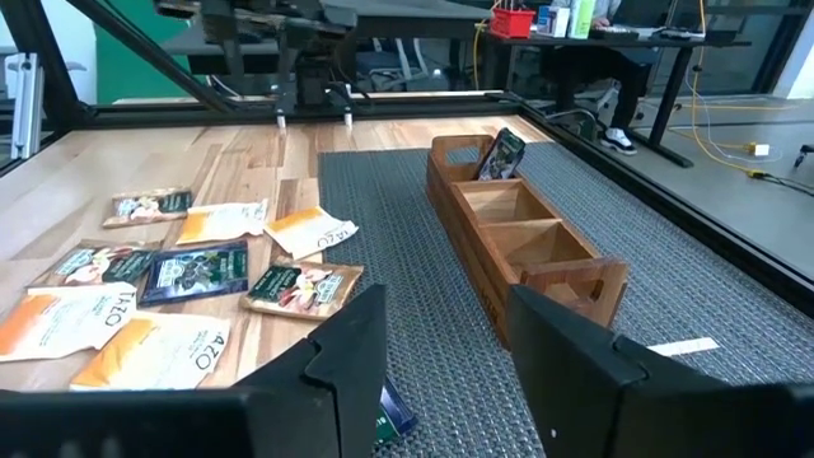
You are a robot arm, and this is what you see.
Question: Please estimate the fingertips' distance from the wooden tray at (518,243).
a) 49.8 centimeters
b) 34.2 centimeters
c) 72.5 centimeters
d) 23.5 centimeters
Answer: d) 23.5 centimeters

